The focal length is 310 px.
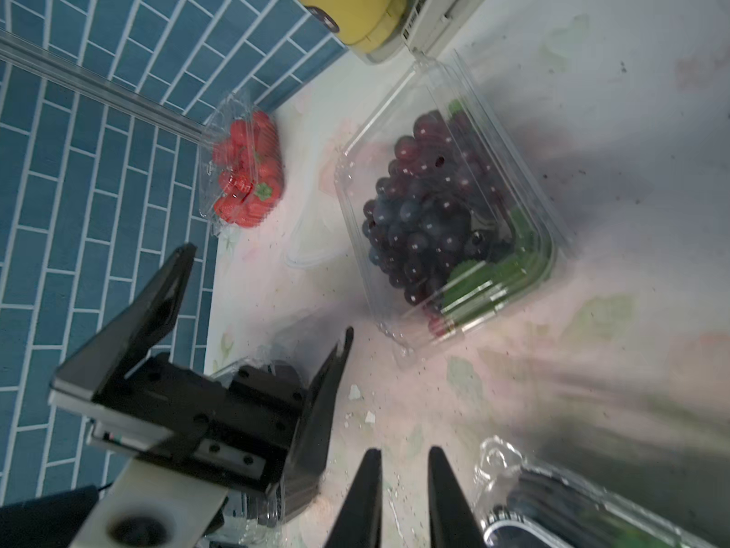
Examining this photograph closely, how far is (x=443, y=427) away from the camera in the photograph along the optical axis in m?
0.278

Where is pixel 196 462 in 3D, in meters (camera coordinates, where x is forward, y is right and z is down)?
(0.179, -0.093, 0.098)

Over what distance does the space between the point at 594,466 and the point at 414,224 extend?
0.205 metres

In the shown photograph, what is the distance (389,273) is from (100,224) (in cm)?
66.6

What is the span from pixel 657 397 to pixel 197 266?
824 millimetres

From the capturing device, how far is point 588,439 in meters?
0.199

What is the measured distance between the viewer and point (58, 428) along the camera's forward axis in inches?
23.27

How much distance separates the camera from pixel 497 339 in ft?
0.835

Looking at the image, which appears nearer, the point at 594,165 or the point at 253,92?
the point at 594,165

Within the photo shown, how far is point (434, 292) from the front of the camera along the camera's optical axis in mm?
213

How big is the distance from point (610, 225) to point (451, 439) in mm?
210

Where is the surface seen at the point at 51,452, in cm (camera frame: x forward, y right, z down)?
(58.2, -53.8, 28.8)

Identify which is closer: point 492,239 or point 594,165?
point 492,239

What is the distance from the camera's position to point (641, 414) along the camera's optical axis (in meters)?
0.180

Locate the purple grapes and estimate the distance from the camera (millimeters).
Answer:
[447,209], 217 millimeters

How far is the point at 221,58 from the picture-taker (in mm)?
579

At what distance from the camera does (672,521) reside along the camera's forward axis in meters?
0.162

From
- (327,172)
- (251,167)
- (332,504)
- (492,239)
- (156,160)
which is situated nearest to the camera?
(492,239)
